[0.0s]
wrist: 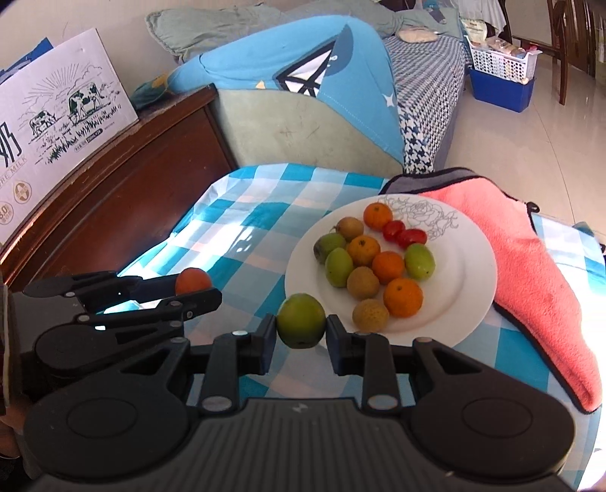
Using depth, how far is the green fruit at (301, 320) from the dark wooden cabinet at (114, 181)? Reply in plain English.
Close to 352 mm.
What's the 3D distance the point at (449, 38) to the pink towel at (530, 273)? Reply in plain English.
It's about 1630 mm.
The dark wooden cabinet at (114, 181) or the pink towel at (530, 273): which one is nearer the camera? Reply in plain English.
The pink towel is closer to the camera.
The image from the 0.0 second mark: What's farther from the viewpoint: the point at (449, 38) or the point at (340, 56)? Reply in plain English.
It would be the point at (449, 38).
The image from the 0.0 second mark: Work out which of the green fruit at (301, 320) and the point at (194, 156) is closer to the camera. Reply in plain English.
Closer: the green fruit at (301, 320)
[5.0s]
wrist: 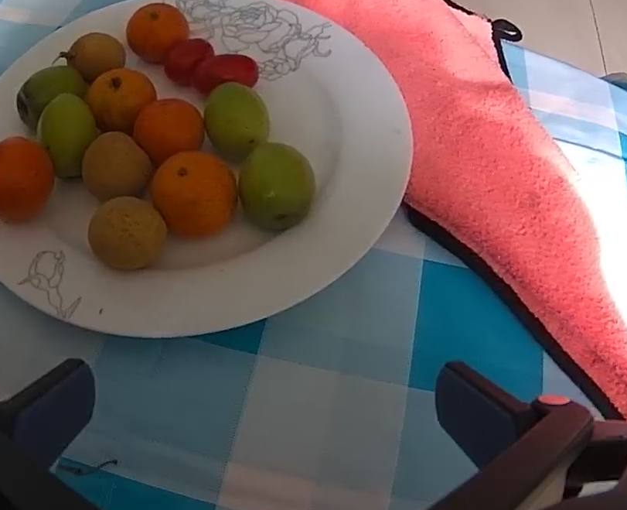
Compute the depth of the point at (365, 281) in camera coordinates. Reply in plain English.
Around 229 mm.
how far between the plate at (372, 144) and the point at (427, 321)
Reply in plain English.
About 79 mm.
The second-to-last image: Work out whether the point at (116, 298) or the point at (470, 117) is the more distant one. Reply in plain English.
That's the point at (470, 117).
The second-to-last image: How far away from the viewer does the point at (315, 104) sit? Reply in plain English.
Roughly 354 mm.
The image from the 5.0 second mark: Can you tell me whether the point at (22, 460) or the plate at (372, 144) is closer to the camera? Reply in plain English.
The point at (22, 460), by the look of it.
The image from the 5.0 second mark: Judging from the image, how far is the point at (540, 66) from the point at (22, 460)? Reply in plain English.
Looks like 336 mm.
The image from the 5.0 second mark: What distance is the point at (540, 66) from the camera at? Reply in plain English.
Approximately 317 mm.
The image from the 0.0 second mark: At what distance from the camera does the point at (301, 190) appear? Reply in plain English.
Looks like 411 mm.
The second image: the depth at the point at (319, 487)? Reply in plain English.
Close to 185 mm.
